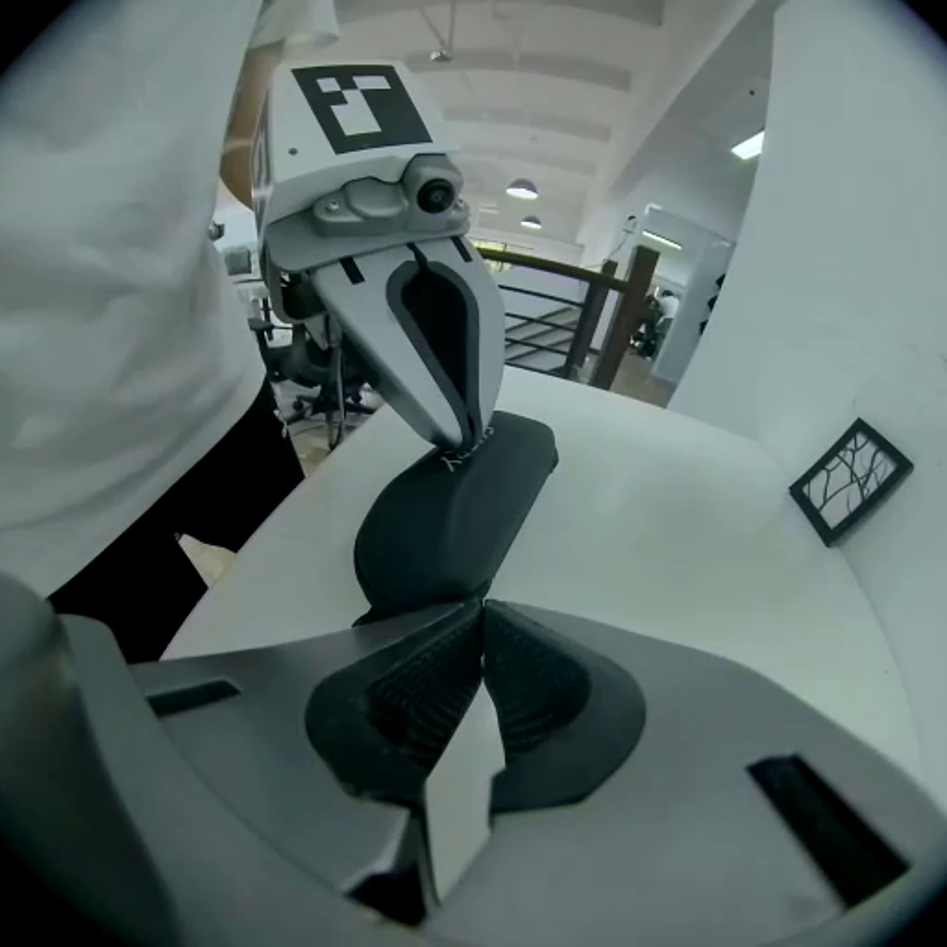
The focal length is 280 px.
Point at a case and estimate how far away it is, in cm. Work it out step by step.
Position in the image: (450, 518)
Endpoints: (391, 483), (510, 547)
Apparent size = √((510 - 391)² + (547 - 483)²) = 135 px
Actual size ≈ 6.8 cm
Depth = focal length · actual size / apparent size = 280 · 6.8 / 135 = 14.1 cm
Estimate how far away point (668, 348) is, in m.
4.051
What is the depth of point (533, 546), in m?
0.186
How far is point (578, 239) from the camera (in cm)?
416.2
